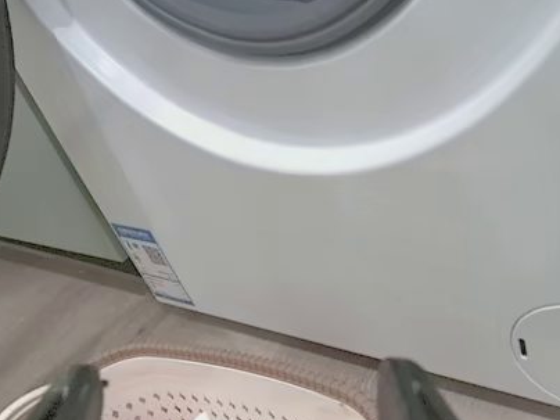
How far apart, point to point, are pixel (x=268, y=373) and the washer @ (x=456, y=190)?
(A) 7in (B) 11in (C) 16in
A
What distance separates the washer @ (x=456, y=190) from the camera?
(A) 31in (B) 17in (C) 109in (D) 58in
B
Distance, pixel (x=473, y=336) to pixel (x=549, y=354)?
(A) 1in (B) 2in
B
